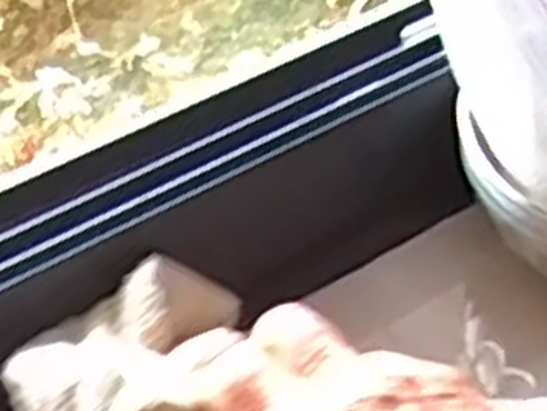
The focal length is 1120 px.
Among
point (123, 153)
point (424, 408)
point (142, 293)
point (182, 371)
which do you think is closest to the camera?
point (424, 408)

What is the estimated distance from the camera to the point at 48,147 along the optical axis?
8.751ft

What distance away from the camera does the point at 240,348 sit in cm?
31.3

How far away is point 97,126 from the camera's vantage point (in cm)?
269.5

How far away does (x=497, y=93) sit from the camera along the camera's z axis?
35.4 centimetres

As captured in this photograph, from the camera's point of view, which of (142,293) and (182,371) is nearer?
(182,371)

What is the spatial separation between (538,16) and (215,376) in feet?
0.56

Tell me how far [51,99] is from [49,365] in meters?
2.30

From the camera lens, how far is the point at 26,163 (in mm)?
2653

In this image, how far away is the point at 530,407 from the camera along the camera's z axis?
320 mm

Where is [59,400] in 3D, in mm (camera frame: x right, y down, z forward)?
(-58, 54, 313)

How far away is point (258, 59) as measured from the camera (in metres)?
2.84

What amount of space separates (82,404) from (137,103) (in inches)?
100.07

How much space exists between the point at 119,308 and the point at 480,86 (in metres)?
0.13

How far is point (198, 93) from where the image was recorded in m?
2.58

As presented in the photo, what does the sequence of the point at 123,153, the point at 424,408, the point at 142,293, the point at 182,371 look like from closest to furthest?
the point at 424,408, the point at 182,371, the point at 142,293, the point at 123,153

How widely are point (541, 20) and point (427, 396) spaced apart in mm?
152

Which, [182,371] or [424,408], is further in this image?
[182,371]

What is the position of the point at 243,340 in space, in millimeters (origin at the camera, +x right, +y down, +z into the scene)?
(-8, 38, 315)

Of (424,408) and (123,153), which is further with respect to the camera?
(123,153)

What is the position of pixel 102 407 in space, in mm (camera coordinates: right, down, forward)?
(-46, 54, 307)

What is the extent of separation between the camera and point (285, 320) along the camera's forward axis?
1.057 ft
